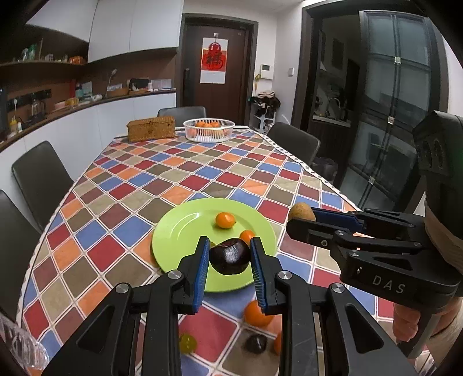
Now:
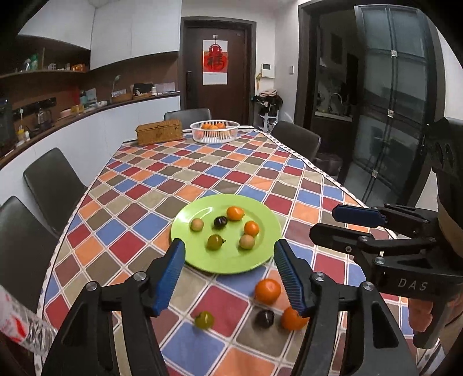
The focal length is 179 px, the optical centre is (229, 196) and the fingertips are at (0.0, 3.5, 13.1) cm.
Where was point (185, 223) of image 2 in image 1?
[169, 229]
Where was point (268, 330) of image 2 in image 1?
[259, 356]
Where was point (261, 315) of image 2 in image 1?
[252, 340]
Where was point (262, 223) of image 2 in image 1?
[255, 232]
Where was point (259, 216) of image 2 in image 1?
[251, 224]
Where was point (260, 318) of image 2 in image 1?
[250, 342]
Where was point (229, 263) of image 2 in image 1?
[216, 279]
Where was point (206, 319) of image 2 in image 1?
[187, 343]
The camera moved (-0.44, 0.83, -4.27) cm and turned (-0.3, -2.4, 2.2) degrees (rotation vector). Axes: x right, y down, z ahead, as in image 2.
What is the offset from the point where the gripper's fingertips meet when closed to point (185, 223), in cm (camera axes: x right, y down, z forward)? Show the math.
Same point in image 1: (169, 229)
Lens distortion: small
Without the rotation = (169, 229) rotated by (0.3, 2.4, -2.2) degrees = (179, 230)
Disparity in y = 230 − 223 = 7 px, too small to triangulate
Depth by eye ≈ 36.1 cm
Right of the camera ≈ -9.1 cm
Down from the camera ≈ 5.6 cm
Offset = (right, down, depth) − fingertips = (-9.1, 5.6, 36.1) − (0.0, 3.5, 13.1) = (-9.1, 2.1, 23.0) cm
Between the fingers? no
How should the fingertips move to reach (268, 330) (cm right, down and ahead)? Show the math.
Same point in image 1: (259, 356)
Lens distortion: too large to triangulate
Depth by eye ≈ 19.8 cm
Right of the camera ≈ 5.6 cm
Down from the camera ≈ 19.2 cm
Offset = (right, down, depth) − fingertips = (5.6, 19.2, 19.8) − (0.0, 3.5, 13.1) = (5.6, 15.7, 6.7) cm
Between the fingers? no
